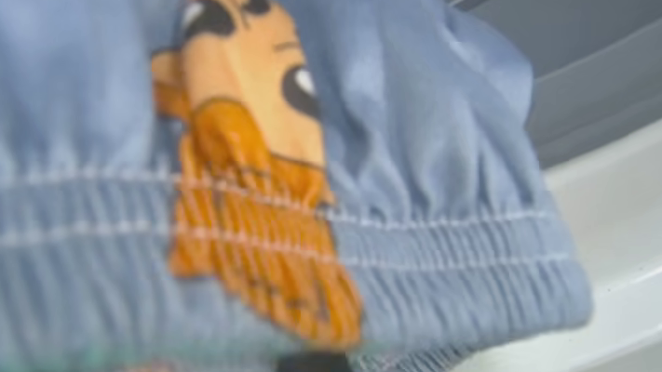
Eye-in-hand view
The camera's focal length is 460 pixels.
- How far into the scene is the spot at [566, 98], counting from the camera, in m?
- 0.10m.
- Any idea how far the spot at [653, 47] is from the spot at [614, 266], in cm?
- 8cm.
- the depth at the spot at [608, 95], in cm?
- 10cm.
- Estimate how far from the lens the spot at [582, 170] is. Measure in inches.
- 5in.
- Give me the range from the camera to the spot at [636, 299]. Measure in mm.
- 152mm.
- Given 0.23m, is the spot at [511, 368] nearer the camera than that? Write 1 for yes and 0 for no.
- 1
